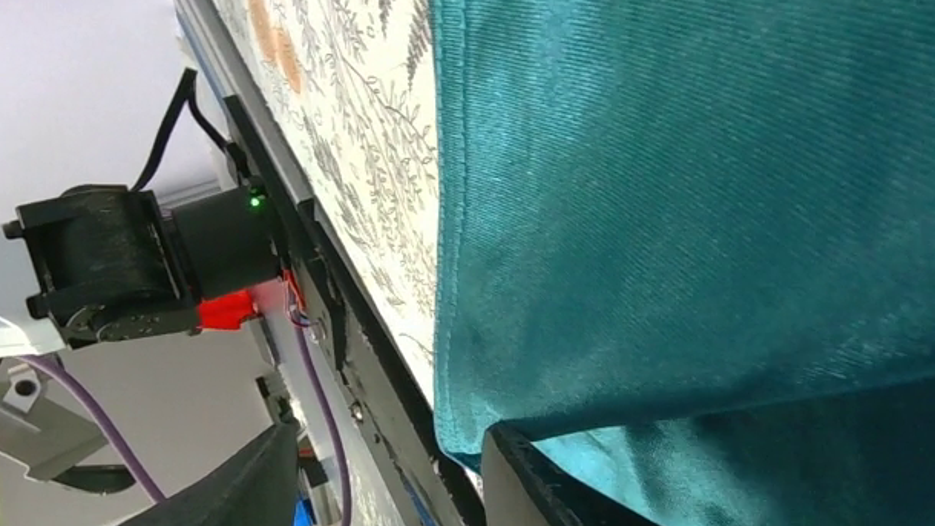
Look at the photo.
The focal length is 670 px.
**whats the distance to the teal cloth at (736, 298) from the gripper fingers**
Close to 7.8 cm.

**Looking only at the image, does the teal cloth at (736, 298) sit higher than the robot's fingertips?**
Yes.

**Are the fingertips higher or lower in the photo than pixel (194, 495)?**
In the photo, the fingertips appear higher than pixel (194, 495).

